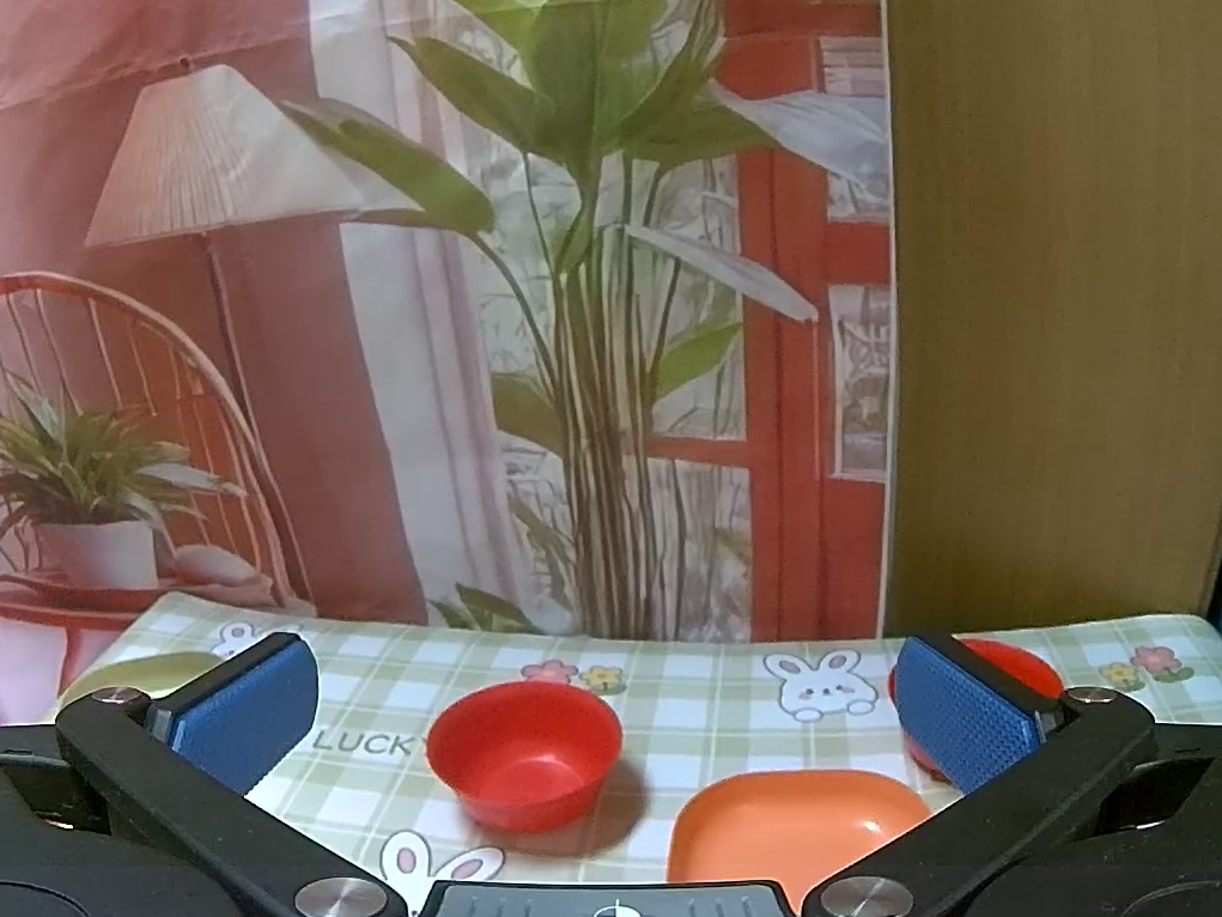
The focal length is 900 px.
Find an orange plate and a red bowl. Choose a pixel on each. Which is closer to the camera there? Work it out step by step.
Orange plate: at (777, 826), depth ≈ 48.2 cm
Red bowl: at (524, 755), depth ≈ 56.1 cm
Comparison: 48.2 < 56.1
Closer to the camera: orange plate
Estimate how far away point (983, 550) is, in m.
0.694
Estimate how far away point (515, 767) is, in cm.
55.5
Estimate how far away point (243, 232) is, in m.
0.637
